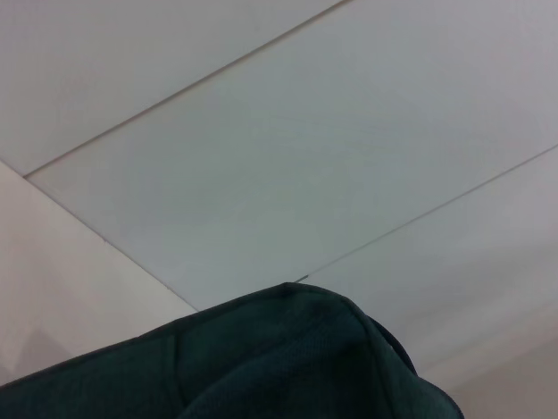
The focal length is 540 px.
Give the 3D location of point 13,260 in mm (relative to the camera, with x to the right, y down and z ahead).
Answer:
(-175, 34, 360)

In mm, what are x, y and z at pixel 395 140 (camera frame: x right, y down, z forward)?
(117, -70, 553)

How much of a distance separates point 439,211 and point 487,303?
445 mm

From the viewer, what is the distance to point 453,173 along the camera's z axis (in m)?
0.64

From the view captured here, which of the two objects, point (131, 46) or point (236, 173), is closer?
point (131, 46)

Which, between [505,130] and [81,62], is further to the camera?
[505,130]

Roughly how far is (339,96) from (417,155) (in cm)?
15.5

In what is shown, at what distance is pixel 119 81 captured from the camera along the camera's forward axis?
0.39 metres

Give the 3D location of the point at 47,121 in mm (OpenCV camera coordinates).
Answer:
(-165, -63, 390)

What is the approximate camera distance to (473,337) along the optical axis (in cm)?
121.4

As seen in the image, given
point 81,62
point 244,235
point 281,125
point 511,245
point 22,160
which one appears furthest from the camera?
point 511,245

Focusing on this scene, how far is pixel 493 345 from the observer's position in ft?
4.34

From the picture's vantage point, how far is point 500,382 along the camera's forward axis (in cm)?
156.4

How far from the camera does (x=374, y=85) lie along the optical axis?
1.574ft

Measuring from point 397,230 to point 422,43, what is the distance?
0.29 metres

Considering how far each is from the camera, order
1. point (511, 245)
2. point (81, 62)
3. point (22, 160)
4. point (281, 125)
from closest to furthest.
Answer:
point (81, 62), point (22, 160), point (281, 125), point (511, 245)

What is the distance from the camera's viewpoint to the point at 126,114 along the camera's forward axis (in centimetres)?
41.0

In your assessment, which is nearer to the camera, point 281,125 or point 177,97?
point 177,97

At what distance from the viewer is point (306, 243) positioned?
64.7 centimetres

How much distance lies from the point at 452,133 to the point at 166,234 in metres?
0.32

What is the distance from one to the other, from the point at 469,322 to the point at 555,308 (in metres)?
0.30

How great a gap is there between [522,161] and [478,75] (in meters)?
0.21

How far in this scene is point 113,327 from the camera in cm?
45.3
